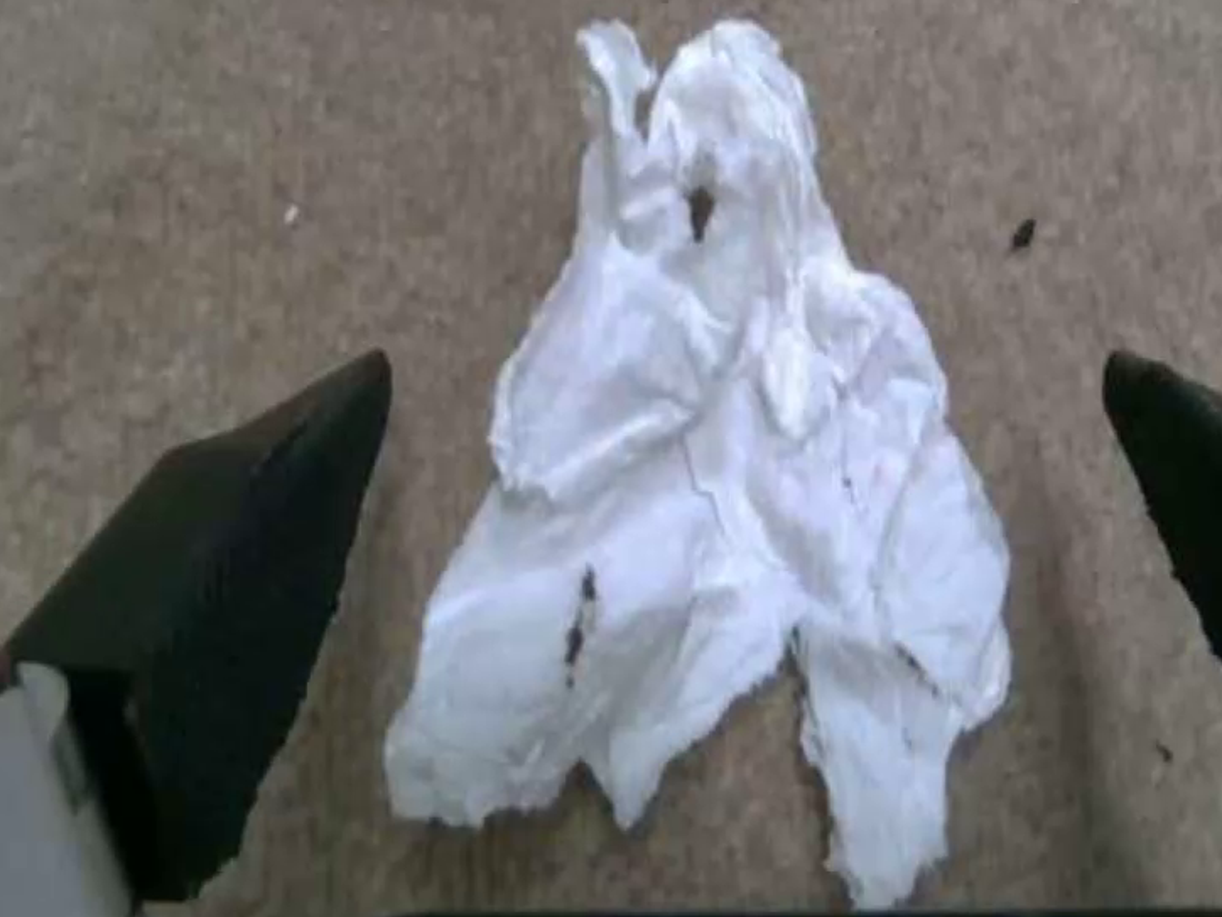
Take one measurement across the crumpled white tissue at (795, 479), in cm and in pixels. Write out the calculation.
Actual size ≈ 7.3 cm
Opposite edges: (493, 397), (1005, 536)
Size in pixels = √((1005 - 493)² + (536 - 397)²) = 531 px
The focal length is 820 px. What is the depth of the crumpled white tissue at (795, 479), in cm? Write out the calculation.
Depth = focal length · actual size / size in pixels = 820 · 7.3 / 531 = 11.3 cm
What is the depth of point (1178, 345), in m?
0.142
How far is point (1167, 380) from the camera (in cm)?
10.7
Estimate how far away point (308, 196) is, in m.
0.139
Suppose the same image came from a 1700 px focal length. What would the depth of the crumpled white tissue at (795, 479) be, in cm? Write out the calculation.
Depth = focal length · actual size / size in pixels = 1700 · 7.3 / 531 = 23.4 cm
